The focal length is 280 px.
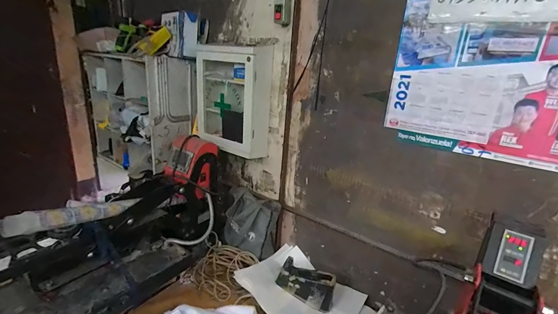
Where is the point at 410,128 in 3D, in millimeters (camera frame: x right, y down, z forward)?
(384, -82, 808)

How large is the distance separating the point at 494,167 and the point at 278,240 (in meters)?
0.797

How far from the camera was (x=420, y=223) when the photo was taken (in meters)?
0.845

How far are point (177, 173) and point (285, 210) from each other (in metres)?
0.447

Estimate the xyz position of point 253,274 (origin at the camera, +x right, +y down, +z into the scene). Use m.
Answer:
(-0.091, 0.420, 0.986)

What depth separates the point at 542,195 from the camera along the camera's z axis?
0.668 meters

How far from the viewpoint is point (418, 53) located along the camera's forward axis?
75.5 cm

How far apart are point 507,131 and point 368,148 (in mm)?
347

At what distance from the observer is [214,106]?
114.8 centimetres

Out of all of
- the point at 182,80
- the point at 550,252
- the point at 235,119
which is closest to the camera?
the point at 550,252

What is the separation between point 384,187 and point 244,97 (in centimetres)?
56.9

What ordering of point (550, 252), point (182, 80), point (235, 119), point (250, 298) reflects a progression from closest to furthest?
point (550, 252), point (250, 298), point (235, 119), point (182, 80)

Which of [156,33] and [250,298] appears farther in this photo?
[156,33]

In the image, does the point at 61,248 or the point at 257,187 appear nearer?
the point at 61,248

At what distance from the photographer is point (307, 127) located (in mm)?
1004

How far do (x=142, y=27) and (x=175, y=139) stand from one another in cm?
50.0

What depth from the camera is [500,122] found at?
0.685 metres

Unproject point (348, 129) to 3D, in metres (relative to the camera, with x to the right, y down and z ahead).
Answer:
(0.231, -0.092, 0.914)

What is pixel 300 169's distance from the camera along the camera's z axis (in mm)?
1067

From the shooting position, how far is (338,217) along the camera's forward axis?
1.015 m

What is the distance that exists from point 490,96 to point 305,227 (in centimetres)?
74.7

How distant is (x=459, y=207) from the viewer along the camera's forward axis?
773 millimetres

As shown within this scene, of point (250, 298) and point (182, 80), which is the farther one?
point (182, 80)
